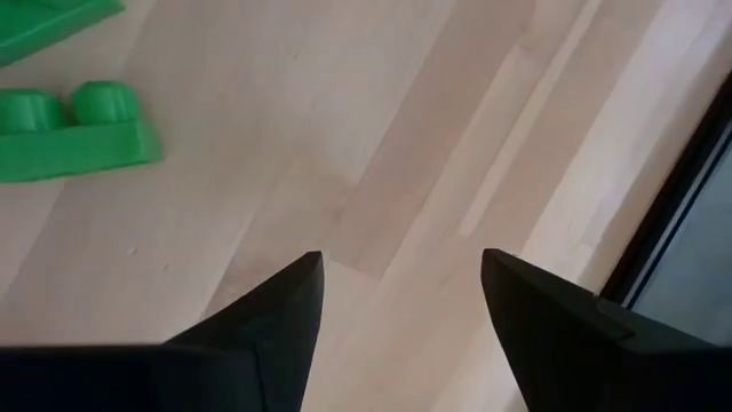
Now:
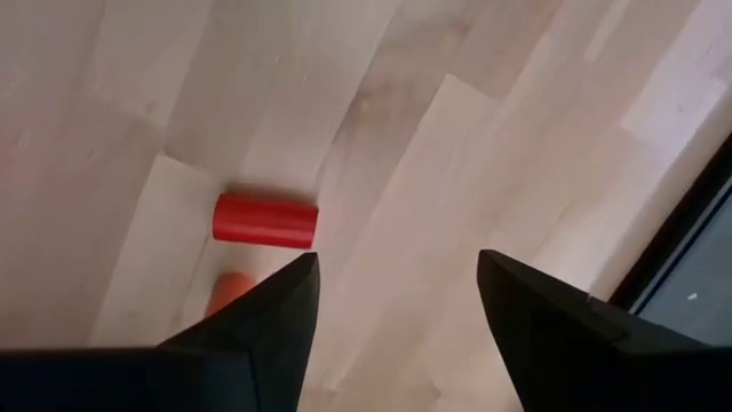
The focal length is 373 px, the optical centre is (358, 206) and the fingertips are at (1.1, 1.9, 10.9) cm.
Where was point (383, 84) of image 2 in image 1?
[256, 259]
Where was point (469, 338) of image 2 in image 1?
out of view
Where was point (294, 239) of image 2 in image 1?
out of view
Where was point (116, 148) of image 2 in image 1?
out of view
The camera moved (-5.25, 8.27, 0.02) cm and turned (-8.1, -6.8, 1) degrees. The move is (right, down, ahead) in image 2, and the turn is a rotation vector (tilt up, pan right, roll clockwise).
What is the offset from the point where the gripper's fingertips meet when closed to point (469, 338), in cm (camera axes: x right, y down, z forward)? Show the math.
Match in image 1: out of view, so can't triangulate
Estimated depth ≈ 31.4 cm
Right of the camera ≈ 9.5 cm
Down from the camera ≈ 11.1 cm
Offset = (right, down, depth) - fingertips = (9.5, 11.1, 31.4) - (1.1, 1.9, 10.9) = (8.4, 9.2, 20.5) cm
Would closing now pinch that exact spot? no
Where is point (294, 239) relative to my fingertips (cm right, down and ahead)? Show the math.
Match in image 1: out of view, so can't triangulate
Estimated depth ≈ 23.0 cm
Right of the camera = (x - centre x) * depth / focal length = (294 - 358) * 23.0 / 373 = -3.9 cm
Down from the camera = (y - centre y) * depth / focal length = (239 - 206) * 23.0 / 373 = 2.0 cm
Offset = (right, down, depth) - fingertips = (-3.9, 2.0, 23.0) - (1.1, 1.9, 10.9) = (-5.0, 0.1, 12.1) cm
Would closing now pinch that exact spot? no
